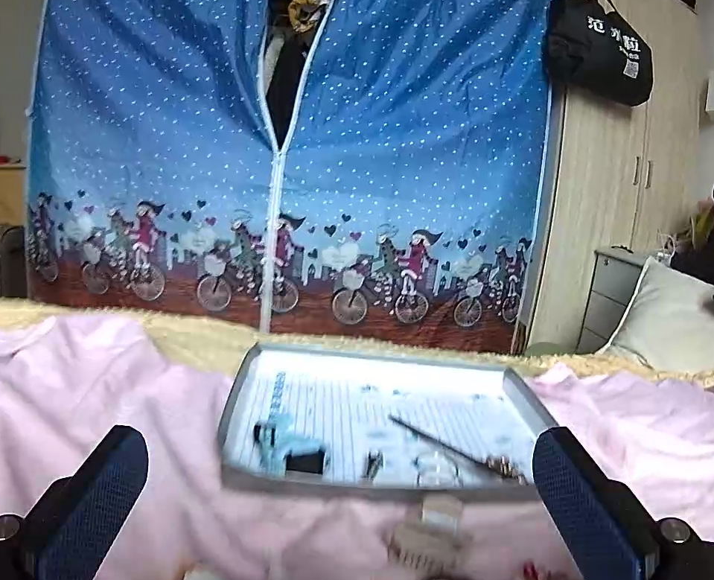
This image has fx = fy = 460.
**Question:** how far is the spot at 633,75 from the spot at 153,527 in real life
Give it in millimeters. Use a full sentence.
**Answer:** The distance from the spot at 153,527 to the spot at 633,75 is 1517 mm.

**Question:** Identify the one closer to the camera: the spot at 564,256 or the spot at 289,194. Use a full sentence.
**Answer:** When the spot at 564,256 and the spot at 289,194 are compared by distance to the camera, the closer is the spot at 289,194.

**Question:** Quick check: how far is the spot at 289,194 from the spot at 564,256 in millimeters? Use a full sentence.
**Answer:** The Euclidean distance from the spot at 289,194 to the spot at 564,256 measures 894 mm.

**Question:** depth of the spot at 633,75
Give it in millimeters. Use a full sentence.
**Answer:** The spot at 633,75 sits 1083 mm from the camera.

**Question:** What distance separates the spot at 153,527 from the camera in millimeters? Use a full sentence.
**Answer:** The distance between the lens and the spot at 153,527 is 269 mm.

